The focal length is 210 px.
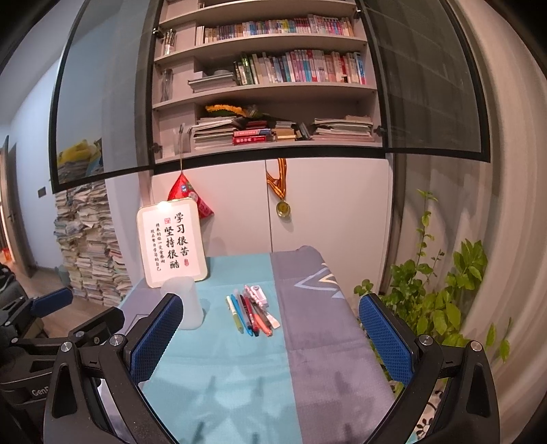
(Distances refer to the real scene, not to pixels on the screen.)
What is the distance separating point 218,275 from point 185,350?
0.277 metres

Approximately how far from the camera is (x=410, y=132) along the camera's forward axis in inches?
24.78

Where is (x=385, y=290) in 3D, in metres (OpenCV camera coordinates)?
(0.597, 0.301, 0.969)

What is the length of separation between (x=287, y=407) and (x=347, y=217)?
2.446ft

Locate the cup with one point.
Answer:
[185, 302]

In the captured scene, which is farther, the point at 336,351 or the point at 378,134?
the point at 378,134

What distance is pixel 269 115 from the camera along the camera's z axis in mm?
873

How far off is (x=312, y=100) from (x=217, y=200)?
0.686 m

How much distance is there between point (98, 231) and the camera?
93.4 centimetres

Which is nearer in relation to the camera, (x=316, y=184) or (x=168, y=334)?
(x=168, y=334)

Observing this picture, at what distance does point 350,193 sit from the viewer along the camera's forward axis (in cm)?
79.8

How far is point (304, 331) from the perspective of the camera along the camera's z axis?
369mm

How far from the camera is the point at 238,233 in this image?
87.2 cm

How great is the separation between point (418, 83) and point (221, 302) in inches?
37.62

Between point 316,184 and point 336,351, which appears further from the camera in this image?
point 316,184

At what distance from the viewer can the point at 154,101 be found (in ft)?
2.322

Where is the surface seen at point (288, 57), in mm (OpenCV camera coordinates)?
(77, -825, 724)

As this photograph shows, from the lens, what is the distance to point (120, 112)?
24.61 inches
